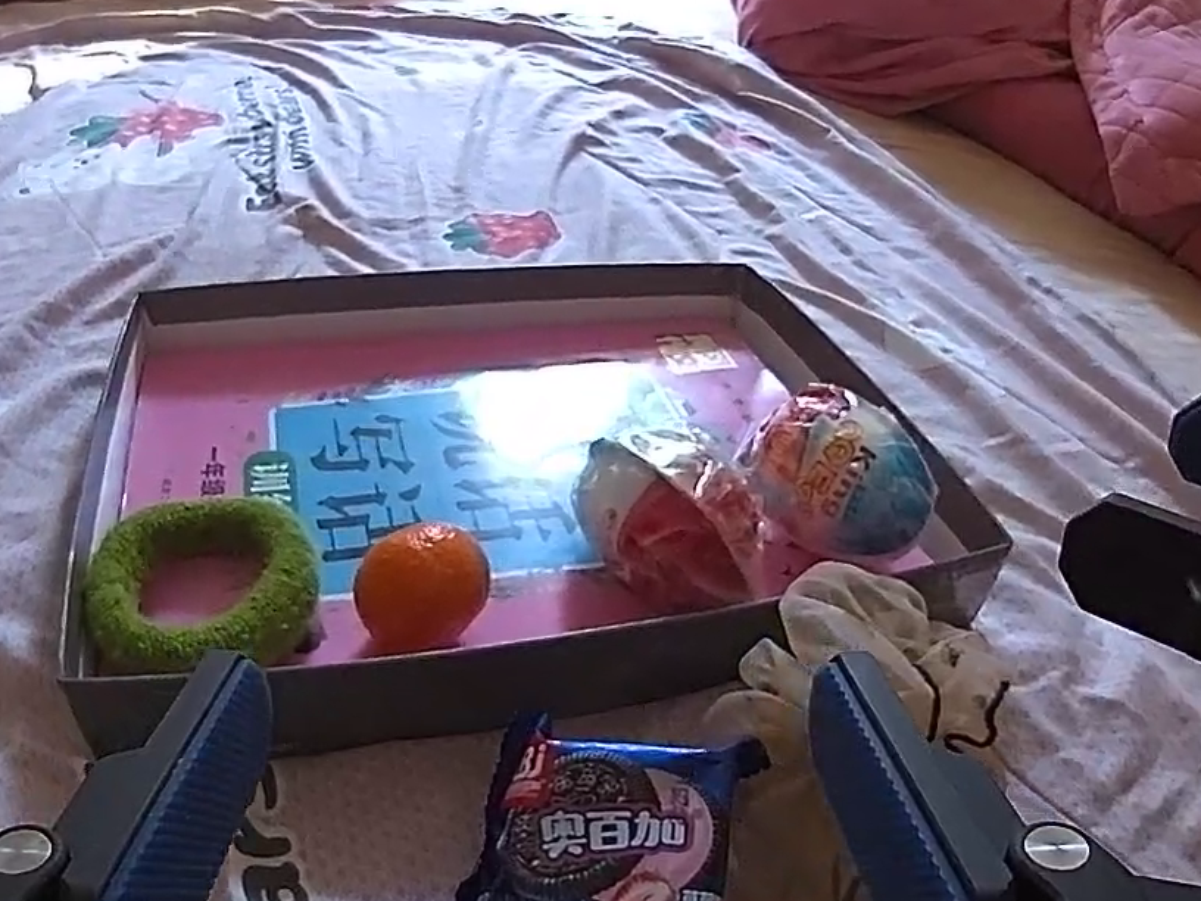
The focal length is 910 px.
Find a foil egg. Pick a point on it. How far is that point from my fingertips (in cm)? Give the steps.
Where the fingertips would meet: pixel (547, 663), depth ≈ 13.1 cm
Foil egg: pixel (844, 470), depth ≈ 28.6 cm
Ahead = object depth - fingertip depth = 28.6 - 13.1 = 15.5 cm
Right of the fingertips ≈ 9.7 cm
Down from the fingertips ≈ -2.0 cm
Distance = √(ahead² + right² + down²) = √(15.5² + 9.7² + (-2.0)²) = 18.4 cm
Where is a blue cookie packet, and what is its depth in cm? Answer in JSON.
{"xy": [608, 853], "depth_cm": 19.3}
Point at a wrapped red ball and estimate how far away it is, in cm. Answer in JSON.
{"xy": [674, 521], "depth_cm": 26.4}
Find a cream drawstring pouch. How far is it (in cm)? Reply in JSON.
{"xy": [873, 624], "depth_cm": 23.7}
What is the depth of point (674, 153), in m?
0.659
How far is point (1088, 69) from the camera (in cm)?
73.4
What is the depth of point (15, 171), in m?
0.518
